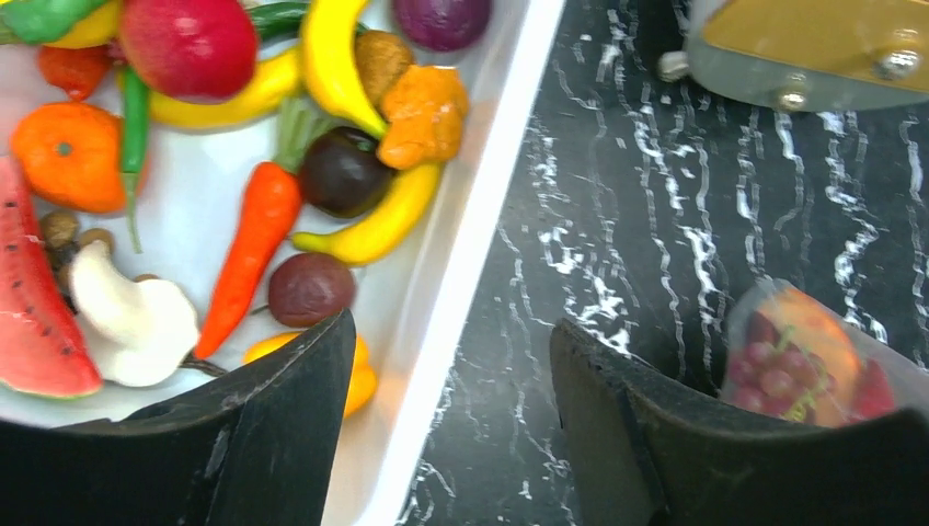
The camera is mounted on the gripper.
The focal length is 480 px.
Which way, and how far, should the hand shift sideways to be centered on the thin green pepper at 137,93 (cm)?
left 20.5 cm

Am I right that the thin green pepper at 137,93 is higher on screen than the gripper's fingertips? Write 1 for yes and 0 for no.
1

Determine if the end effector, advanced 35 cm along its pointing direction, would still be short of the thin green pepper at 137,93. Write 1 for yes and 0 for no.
0

